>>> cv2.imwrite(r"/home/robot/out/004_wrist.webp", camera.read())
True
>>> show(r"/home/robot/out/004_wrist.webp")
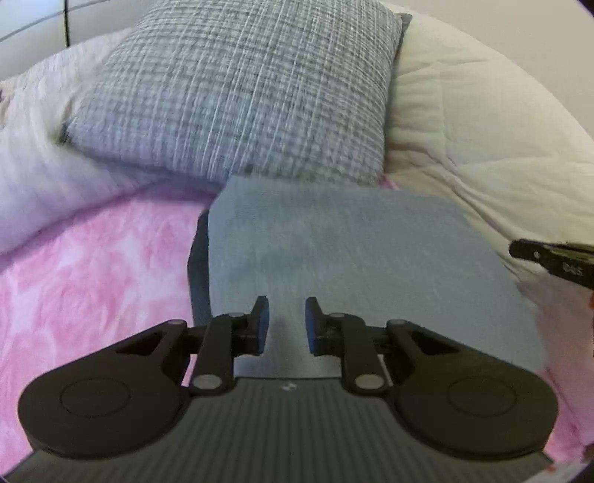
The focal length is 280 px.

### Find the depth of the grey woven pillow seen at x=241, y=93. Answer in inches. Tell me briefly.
About 10 inches from the camera.

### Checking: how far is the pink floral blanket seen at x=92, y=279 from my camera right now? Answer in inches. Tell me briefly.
10 inches from the camera.

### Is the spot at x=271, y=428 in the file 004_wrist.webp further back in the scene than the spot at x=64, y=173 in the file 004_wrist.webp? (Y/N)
N.

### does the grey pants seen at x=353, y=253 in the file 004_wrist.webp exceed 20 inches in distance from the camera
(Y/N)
N.

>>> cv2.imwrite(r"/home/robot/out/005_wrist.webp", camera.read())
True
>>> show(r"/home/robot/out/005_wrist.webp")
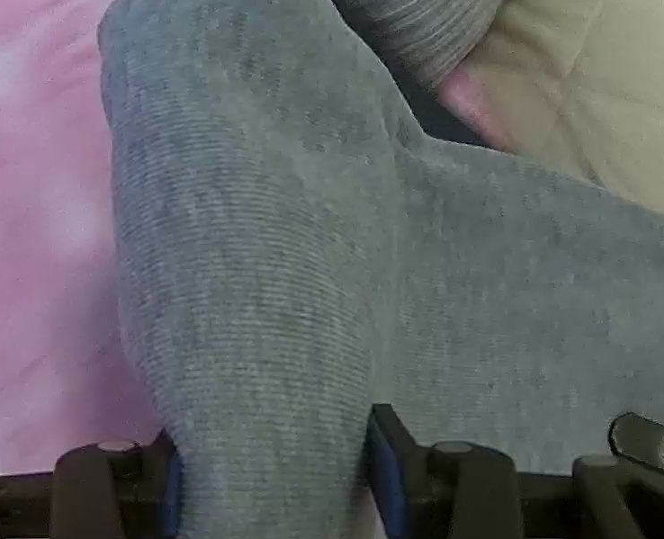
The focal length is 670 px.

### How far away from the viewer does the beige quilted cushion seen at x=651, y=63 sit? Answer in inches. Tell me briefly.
I'd say 21 inches.

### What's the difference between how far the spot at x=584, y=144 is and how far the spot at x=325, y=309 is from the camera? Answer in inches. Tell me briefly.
16 inches behind.

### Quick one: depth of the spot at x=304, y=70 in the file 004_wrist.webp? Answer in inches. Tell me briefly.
Close to 10 inches.

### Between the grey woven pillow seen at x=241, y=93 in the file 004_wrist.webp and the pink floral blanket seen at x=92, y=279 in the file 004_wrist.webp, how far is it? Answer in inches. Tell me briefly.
~10 inches

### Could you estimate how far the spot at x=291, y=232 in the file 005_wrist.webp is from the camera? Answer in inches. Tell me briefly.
Approximately 6 inches.

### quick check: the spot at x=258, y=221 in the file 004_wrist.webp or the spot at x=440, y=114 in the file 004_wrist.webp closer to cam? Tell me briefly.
Looks like the spot at x=258, y=221 in the file 004_wrist.webp.

